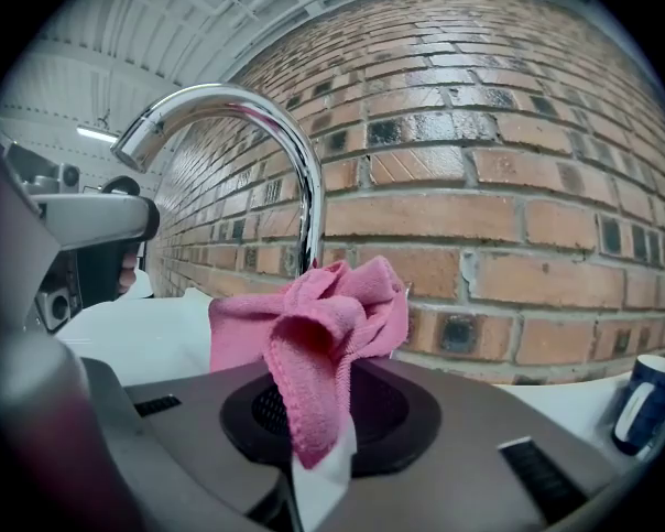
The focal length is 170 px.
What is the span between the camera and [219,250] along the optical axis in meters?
0.36

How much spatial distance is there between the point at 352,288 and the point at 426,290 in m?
0.10

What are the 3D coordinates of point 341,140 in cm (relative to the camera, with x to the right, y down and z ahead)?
(1.4, -19.0, 21.7)

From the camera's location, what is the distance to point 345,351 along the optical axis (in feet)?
0.29

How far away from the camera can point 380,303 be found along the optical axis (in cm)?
10.5

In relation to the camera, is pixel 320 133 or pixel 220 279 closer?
pixel 320 133

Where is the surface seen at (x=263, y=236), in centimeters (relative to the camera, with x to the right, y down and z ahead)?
(-12.2, -5.3, 28.1)

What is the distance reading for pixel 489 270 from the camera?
0.415ft

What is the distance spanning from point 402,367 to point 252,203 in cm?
35.4

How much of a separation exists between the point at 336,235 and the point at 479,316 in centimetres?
18.6

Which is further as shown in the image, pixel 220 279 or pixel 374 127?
pixel 220 279

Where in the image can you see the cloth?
(317,318)

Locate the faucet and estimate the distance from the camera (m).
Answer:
(302, 155), 0.117 m

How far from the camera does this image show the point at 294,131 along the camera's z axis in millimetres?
105

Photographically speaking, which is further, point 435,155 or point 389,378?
point 435,155

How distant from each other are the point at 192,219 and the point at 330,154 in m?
0.59

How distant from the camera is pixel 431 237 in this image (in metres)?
0.16

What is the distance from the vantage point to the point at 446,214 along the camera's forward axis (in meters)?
0.15

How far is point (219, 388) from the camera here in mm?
50
